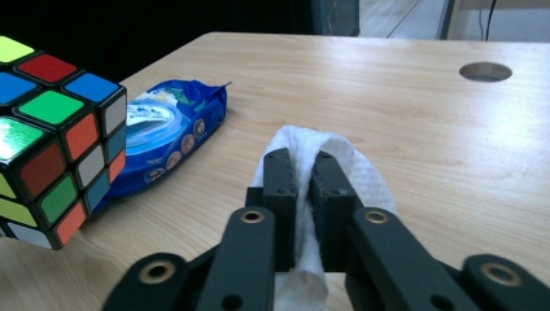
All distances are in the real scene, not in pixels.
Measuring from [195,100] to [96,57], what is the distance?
0.853m

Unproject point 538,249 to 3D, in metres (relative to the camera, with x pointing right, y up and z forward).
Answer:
(0.163, -0.058, 0.173)

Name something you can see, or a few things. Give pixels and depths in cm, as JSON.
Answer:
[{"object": "cube", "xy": [55, 136], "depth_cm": 10.5}, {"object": "wipe", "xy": [359, 175], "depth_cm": 12.7}]

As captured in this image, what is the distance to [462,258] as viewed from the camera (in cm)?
17.8

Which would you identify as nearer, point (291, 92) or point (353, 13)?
point (291, 92)

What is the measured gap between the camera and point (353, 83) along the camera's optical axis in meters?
0.361

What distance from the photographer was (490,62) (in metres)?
0.335

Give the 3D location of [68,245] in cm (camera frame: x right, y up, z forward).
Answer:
(-18.6, -8.2, 25.2)

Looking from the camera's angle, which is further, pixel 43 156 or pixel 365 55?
pixel 365 55

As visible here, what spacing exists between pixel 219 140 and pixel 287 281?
26.0cm

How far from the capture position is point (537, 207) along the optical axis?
0.193m

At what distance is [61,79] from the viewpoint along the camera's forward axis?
11.8 cm

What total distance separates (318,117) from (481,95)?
171 mm

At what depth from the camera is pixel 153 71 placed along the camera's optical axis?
533 mm

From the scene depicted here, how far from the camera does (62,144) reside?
0.357ft

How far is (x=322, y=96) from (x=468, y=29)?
1393 millimetres

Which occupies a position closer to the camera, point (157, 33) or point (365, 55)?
point (365, 55)

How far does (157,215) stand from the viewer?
25.8cm
